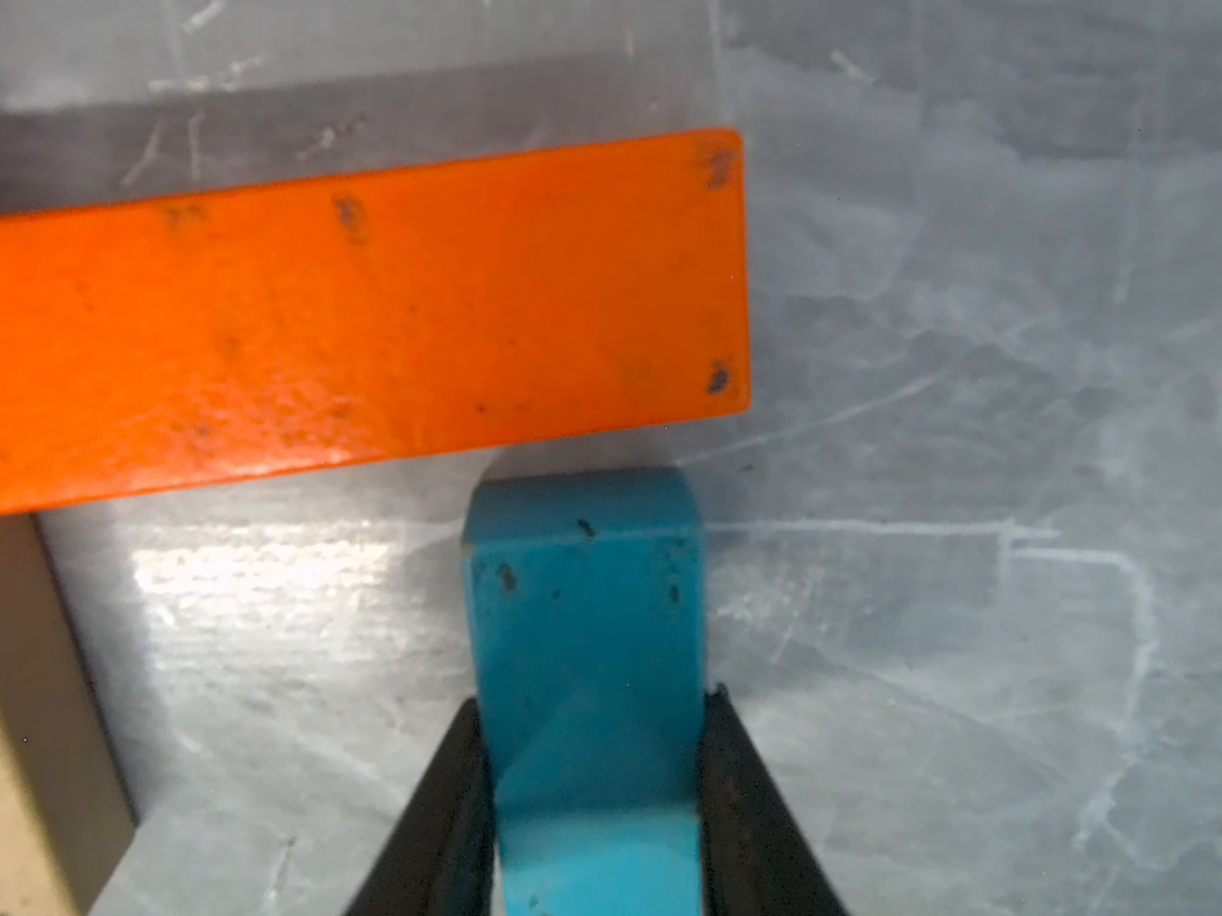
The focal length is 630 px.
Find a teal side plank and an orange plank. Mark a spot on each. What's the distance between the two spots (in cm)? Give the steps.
Teal side plank: pixel (585, 568), depth: about 7.7 cm
Orange plank: pixel (168, 343), depth: about 6.7 cm
Gap across the image: about 5.1 cm
Depth gap = 7.7 - 6.7 = 1.0 cm
Straight-line distance = sqrt(gap across the image^2 + depth gap^2) = sqrt(5.1^2 + 1.0^2) = 5.2 cm
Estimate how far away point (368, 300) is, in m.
0.067
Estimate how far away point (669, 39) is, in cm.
7.4
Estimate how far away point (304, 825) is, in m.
0.105
